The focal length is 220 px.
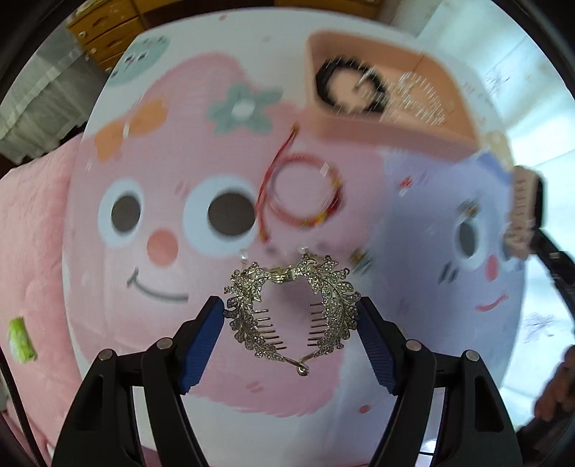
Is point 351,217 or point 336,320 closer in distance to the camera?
point 336,320

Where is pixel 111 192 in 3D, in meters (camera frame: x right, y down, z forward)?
(-0.185, -0.055, 0.176)

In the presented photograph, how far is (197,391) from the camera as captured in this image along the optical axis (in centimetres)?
17.1

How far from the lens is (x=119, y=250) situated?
0.174 metres

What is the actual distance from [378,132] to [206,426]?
0.337 m

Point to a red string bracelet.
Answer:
(306, 194)

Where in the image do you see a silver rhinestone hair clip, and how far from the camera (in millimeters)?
(293, 305), 179 millimeters

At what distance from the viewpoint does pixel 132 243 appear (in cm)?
17.5

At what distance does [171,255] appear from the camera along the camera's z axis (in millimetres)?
176

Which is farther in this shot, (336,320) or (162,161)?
(162,161)

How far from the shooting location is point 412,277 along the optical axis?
0.604ft

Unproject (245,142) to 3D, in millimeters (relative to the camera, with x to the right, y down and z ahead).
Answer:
(-36, -91, 183)

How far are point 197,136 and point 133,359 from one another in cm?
19.1

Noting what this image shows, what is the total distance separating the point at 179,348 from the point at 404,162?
0.761 ft

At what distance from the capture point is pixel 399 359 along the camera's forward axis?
0.210ft

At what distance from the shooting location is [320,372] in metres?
0.177

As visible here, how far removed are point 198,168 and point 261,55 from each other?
0.162 meters

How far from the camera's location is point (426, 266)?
0.607ft
